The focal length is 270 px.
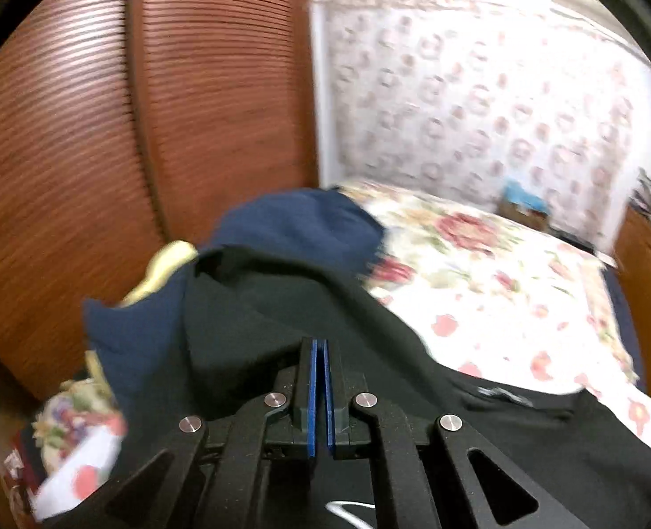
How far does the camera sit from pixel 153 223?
69.2cm

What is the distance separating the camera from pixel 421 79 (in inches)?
55.89

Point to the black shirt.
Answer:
[277, 312]

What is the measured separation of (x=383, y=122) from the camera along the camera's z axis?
173.3 centimetres

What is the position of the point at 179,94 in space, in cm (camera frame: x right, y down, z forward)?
(-41.9, -50.2, 60.0)

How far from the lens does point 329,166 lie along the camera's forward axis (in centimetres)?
217.8

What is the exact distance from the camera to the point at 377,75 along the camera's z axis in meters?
1.55

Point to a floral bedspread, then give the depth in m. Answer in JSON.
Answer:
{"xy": [498, 285], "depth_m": 0.712}

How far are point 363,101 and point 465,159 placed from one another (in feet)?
2.69

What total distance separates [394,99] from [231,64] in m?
1.27

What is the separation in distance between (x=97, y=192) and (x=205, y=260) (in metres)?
0.57

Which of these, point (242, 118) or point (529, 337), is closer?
point (529, 337)

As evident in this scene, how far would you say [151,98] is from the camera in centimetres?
52.9

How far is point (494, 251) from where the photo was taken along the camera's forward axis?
877mm

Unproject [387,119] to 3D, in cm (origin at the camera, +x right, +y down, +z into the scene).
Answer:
(43.8, -102.6, 170.5)

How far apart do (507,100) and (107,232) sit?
206.4 cm

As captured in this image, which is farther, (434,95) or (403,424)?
(434,95)

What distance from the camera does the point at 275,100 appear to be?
3.064 ft

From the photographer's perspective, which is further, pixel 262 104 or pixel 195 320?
pixel 262 104
